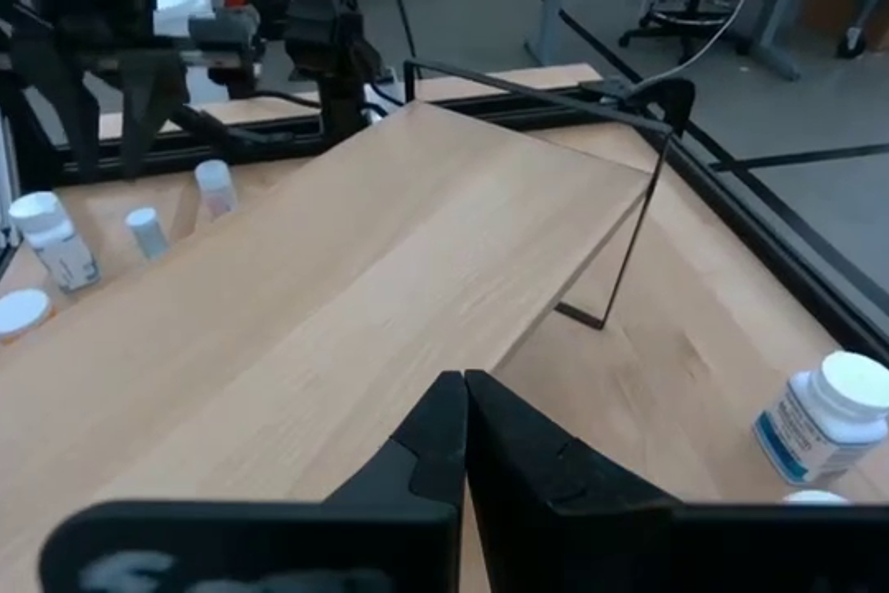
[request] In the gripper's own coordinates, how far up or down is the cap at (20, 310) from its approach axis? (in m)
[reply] 0.089 meters down.
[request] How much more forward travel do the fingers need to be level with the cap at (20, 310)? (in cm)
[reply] 26.6 centimeters.
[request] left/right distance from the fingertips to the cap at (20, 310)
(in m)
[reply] 0.299 meters to the left.
